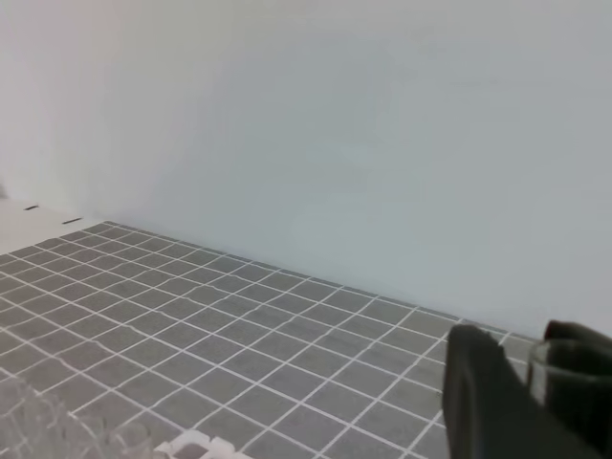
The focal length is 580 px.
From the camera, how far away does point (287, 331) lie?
58.1cm

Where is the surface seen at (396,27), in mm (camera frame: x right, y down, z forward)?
(96, -208, 559)

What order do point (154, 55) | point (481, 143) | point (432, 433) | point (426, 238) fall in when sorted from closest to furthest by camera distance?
point (432, 433) → point (481, 143) → point (426, 238) → point (154, 55)

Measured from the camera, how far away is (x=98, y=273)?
0.748 meters

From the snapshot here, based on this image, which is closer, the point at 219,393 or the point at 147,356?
the point at 219,393

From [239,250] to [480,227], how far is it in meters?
0.337

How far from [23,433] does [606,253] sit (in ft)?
1.629

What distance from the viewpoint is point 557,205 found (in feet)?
1.702

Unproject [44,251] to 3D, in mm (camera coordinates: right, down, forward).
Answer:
(-358, 10, 833)

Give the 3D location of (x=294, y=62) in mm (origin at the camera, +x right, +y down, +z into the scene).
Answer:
(-2, -201, 643)

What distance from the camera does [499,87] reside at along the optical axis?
1.702ft

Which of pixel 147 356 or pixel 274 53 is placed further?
pixel 274 53

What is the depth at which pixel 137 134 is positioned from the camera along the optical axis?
0.851 meters

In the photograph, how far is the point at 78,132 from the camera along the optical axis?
94.3 cm

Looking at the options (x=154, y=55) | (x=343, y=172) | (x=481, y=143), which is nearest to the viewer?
(x=481, y=143)

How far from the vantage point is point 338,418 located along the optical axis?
44.9 centimetres

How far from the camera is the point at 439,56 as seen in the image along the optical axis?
1.781 feet

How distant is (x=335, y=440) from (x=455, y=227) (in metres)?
0.261

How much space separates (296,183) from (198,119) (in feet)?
0.568

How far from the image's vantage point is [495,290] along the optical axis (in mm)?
577

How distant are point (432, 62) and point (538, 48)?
9.5cm

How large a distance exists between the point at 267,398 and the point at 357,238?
0.807 ft

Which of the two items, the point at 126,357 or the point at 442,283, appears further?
the point at 442,283
